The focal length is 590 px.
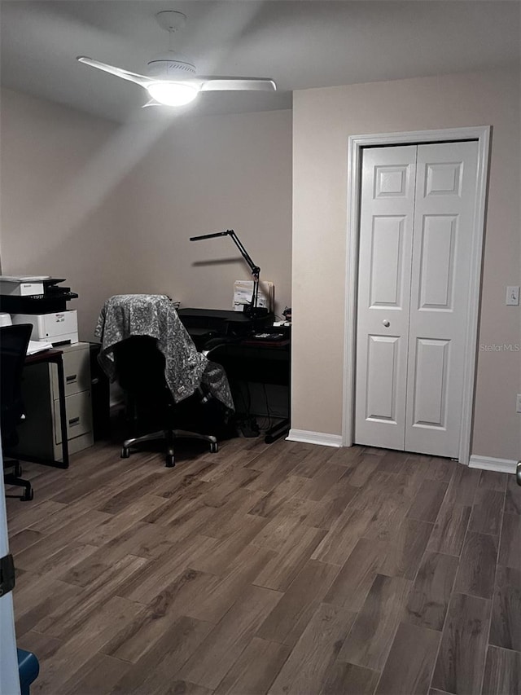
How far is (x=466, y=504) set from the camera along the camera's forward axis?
316cm

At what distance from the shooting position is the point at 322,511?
10.1 feet

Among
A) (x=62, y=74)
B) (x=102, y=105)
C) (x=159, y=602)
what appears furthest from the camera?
(x=102, y=105)

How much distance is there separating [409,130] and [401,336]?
1272mm

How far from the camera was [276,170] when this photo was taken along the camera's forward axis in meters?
4.48

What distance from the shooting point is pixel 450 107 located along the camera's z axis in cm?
346

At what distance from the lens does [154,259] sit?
16.7 ft

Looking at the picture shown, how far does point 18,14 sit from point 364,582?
9.34 feet

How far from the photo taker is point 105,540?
2.76m

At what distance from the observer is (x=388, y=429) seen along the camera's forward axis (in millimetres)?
3971

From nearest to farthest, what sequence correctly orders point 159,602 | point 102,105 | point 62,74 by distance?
point 159,602, point 62,74, point 102,105

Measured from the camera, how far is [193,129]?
474cm

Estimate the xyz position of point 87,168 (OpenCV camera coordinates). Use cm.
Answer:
(-135, -140, 459)

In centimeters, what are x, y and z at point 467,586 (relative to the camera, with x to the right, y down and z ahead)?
(85, 98, 241)

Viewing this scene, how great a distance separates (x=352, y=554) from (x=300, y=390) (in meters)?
1.62

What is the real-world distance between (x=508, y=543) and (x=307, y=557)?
96 centimetres

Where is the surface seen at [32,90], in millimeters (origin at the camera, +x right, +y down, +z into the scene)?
(-1503, -1694, 3889)

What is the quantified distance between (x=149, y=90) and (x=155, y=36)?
0.84 feet

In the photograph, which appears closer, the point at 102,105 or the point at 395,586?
the point at 395,586

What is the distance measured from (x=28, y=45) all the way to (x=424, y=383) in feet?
9.75

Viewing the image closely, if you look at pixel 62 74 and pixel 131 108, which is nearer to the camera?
pixel 62 74

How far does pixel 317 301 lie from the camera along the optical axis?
3982mm
